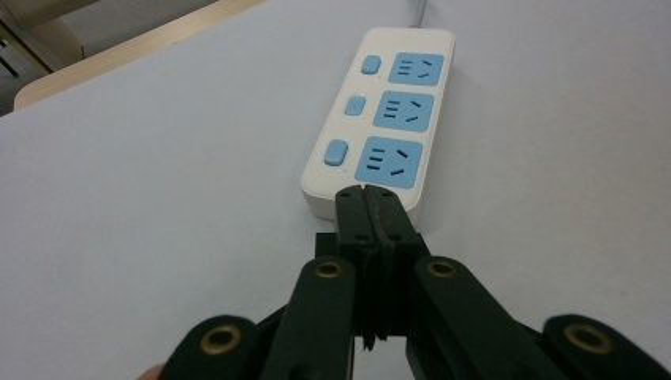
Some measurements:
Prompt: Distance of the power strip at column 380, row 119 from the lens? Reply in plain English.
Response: That's 0.22 m.

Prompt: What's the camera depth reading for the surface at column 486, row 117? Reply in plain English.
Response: I'd say 0.25 m.

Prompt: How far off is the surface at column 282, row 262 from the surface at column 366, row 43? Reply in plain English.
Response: approx 0.18 m

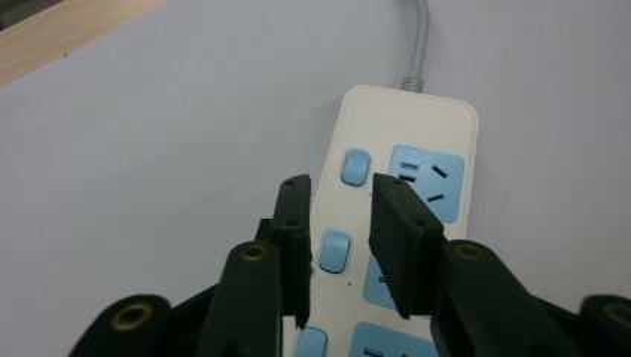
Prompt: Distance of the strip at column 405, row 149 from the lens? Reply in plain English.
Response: That's 0.16 m.

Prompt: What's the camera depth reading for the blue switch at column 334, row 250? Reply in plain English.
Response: I'd say 0.15 m.

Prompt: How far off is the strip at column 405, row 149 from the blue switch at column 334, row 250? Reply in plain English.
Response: approx 0.06 m

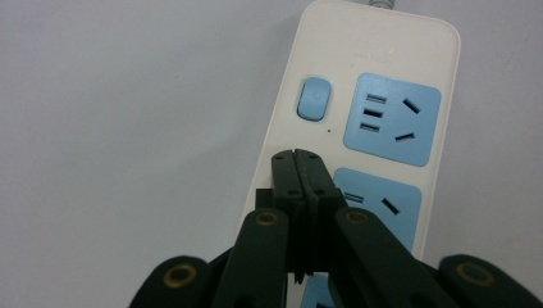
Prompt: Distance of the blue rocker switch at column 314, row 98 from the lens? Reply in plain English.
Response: That's 0.12 m.

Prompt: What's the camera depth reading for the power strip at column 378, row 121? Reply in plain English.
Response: I'd say 0.11 m.

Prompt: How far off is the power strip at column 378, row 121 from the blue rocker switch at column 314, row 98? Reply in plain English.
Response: approx 0.03 m

